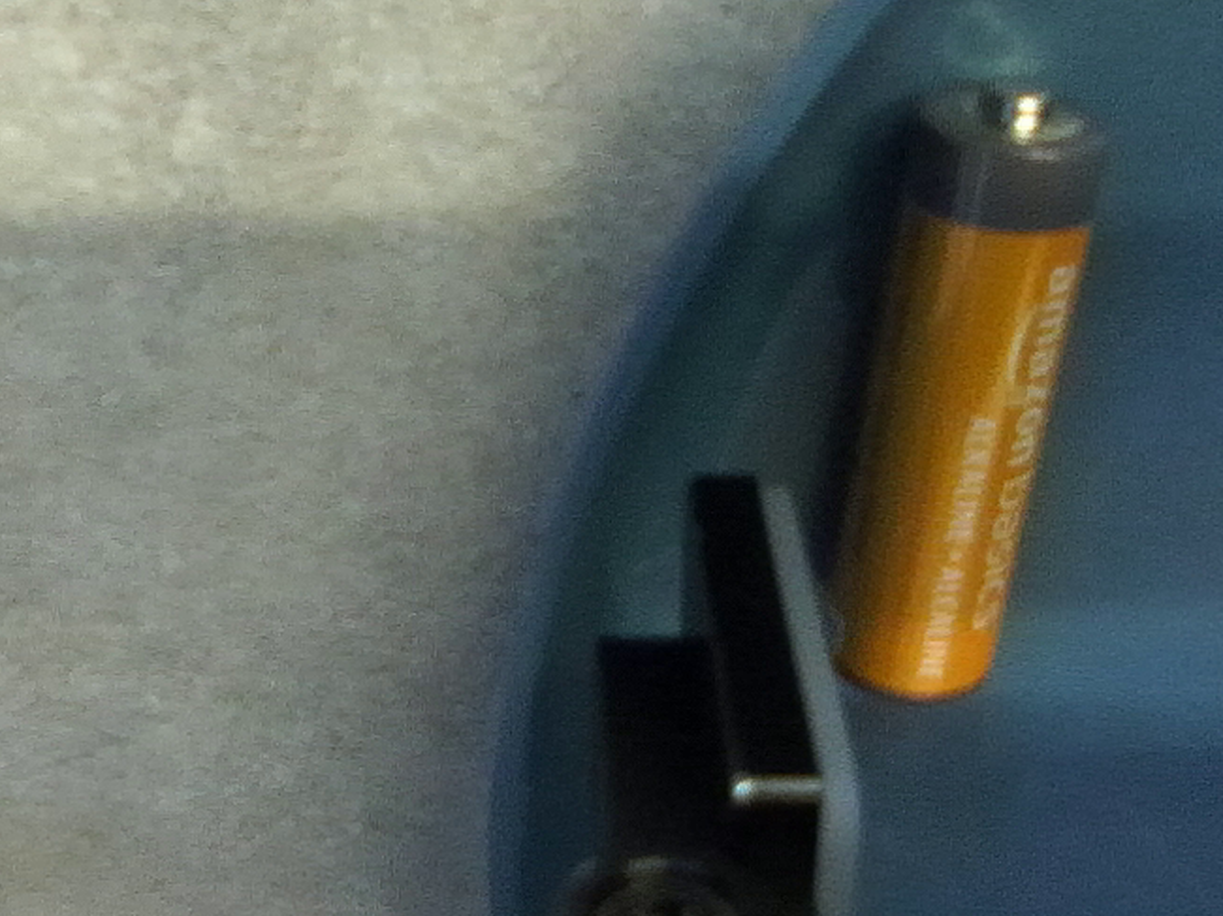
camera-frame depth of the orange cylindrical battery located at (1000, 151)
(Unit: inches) 5.5 in
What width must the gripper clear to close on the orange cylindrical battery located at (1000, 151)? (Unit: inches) 0.5 in
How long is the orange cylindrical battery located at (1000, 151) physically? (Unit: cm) 4.9 cm
